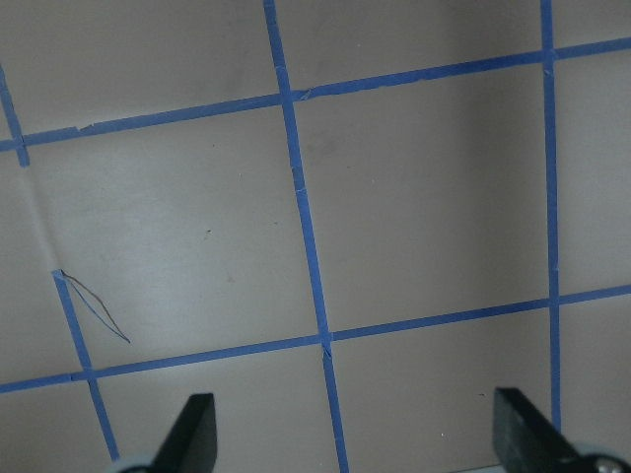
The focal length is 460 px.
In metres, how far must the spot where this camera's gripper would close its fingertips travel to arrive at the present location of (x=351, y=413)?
0.364

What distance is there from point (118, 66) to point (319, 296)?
0.281 metres

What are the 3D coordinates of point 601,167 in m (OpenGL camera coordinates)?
(0.273, 0.067, -0.439)

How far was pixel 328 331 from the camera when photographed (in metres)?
0.472

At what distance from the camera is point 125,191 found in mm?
429

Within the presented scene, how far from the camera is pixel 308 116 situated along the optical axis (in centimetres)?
41.8

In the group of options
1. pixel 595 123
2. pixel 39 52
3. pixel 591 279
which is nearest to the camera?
pixel 39 52

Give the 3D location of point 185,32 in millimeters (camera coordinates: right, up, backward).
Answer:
(-114, 177, -397)

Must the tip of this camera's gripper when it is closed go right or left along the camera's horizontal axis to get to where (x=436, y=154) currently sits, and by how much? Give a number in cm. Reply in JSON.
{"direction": "right", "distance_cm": 10.0}

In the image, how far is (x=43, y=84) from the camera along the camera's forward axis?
1.324 feet

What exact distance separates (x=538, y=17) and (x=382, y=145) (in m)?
0.176

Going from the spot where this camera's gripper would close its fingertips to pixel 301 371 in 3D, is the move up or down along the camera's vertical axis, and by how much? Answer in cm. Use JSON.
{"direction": "down", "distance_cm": 8.4}

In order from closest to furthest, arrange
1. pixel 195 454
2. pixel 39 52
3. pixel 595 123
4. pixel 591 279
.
pixel 195 454 → pixel 39 52 → pixel 595 123 → pixel 591 279

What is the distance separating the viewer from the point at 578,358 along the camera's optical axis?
19.30 inches

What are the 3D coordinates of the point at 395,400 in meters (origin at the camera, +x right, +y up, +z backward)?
(0.084, -0.177, -0.495)

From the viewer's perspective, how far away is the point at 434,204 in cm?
44.3

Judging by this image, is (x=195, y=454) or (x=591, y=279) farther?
(x=591, y=279)

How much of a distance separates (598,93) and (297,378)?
15.91 inches

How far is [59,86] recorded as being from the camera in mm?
404

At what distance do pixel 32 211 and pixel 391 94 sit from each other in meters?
0.353

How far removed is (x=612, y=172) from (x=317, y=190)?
285mm

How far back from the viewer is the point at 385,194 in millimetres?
439

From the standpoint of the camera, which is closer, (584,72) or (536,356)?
(584,72)

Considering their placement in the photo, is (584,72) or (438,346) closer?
(584,72)

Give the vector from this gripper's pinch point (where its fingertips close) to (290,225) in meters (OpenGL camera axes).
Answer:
(-0.038, 0.069, -0.283)

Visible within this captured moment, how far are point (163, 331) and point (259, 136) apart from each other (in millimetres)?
220

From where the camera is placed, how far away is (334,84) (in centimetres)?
41.2
